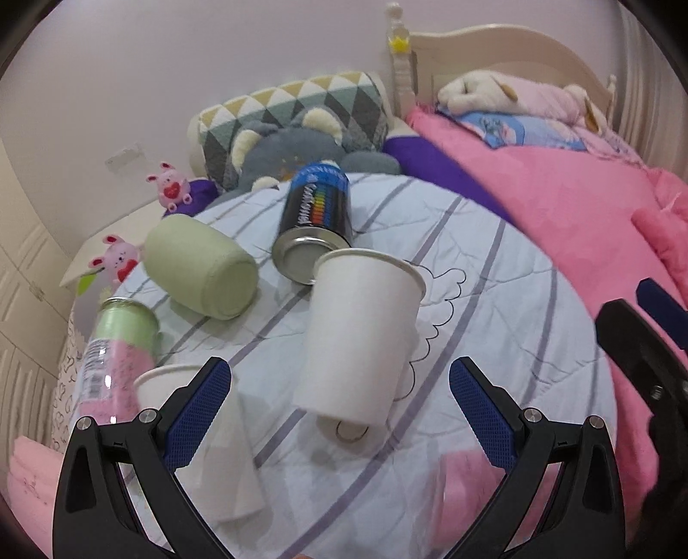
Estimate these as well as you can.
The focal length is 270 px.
Find the distance between pixel (449, 84) and the camera. Answer in a sentence. It's about 776 millimeters away.
What's the distance from my viewpoint to pixel (133, 266)? Answer in a sentence. I'd estimate 443 millimeters.
Tell me the distance between the camera and pixel (509, 287). Tell me briefly. Somewhere near 189 millimeters.
I need to know which is nearer the camera, pixel (412, 495) or pixel (300, 321). Answer in a sentence. That's pixel (412, 495).
